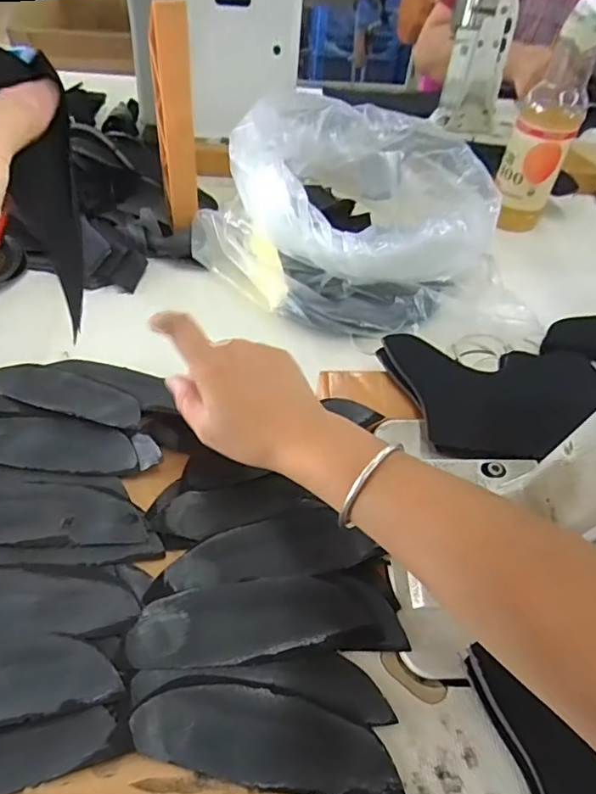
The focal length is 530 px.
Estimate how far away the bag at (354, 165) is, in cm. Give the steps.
Edges: (229, 144), (490, 255)
Real size ~ 27.3 cm
Size in the image = sqrt((490 - 229)**2 + (255 - 144)**2) = 284 px
Depth = focal length * real size / size in the image = 530 * 27.3 / 284 = 50.9 cm
